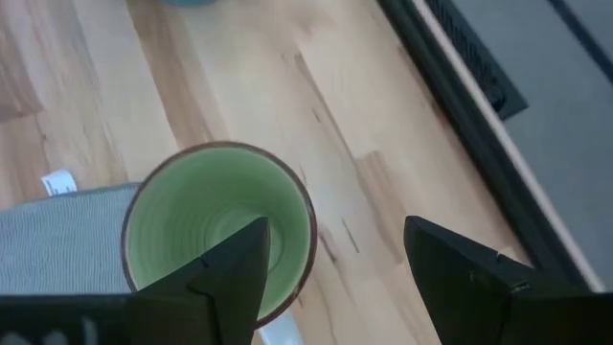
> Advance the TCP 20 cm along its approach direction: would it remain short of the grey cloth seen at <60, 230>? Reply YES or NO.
NO.
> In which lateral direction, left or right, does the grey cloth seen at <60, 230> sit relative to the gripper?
Left.
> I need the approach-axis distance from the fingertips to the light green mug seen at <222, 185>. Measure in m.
About 0.070 m.
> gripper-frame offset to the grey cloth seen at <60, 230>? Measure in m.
Left by 0.188 m, down by 0.060 m, forward by 0.097 m.
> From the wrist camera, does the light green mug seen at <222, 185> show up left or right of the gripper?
Left.
